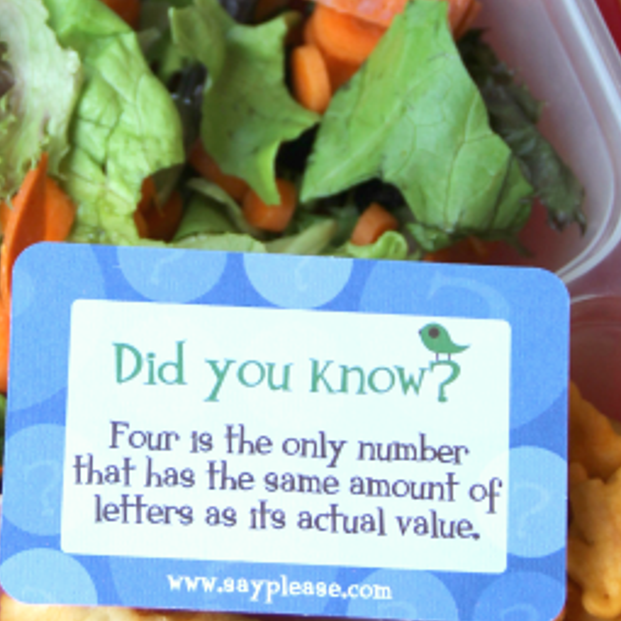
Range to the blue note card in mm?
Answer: 357 mm
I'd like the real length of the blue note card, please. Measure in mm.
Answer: 100 mm
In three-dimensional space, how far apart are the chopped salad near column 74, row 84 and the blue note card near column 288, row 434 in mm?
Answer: 91 mm
